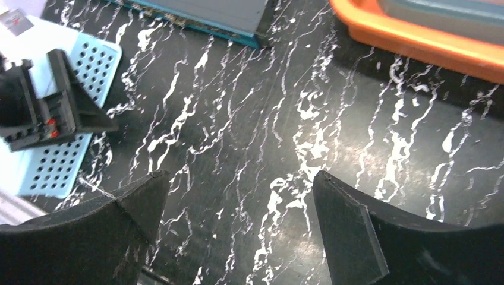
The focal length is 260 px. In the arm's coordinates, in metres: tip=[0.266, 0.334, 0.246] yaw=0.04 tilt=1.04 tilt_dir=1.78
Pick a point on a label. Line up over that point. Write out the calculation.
Label: at (15, 21)
Spot straight below the gripper: (290, 178)
Offset right in the image ≈ -0.288 m
Offset up in the image ≈ 0.183 m
Image right, in the arm's axes = (cos(yaw), sin(yaw)) = (cos(0.04), sin(0.04)) = (0.999, 0.040)
Image up, in the arm's axes = (-sin(yaw), cos(yaw)) = (-0.040, 0.999)
Move = offset right × image right + offset up × image up = -0.288 × (0.999, 0.040) + 0.183 × (-0.040, 0.999) = (-0.295, 0.171) m
Goal = tip + move = (0.266, 0.334) + (-0.295, 0.171) = (-0.029, 0.505) m
Distance to move = √((-0.295)² + 0.171²) = 0.341 m
Lined up to begin with (within 0.02 m)? 0.341 ≥ 0.02, so no
